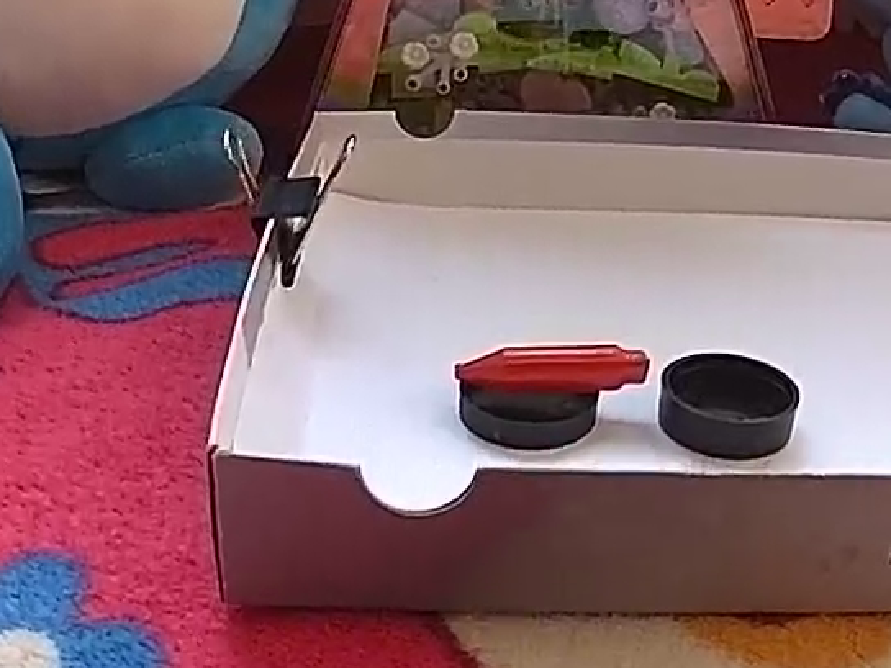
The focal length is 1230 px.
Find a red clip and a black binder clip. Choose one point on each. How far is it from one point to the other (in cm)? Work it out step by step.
Red clip: at (575, 372), depth ~ 29.1 cm
Black binder clip: at (284, 210), depth ~ 31.8 cm
Offset across the image ~ 8.8 cm
Depth offset = 31.8 - 29.1 = 2.7 cm
Distance = sqrt(offset across the image**2 + depth offset**2) = sqrt(8.8**2 + 2.7**2) = 9.2 cm
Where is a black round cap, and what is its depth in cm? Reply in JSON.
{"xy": [721, 401], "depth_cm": 30.1}
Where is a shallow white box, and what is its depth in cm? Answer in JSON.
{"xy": [867, 261], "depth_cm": 39.9}
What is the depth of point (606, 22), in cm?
43.7
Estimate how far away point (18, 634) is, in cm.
22.6
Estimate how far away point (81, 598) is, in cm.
23.7
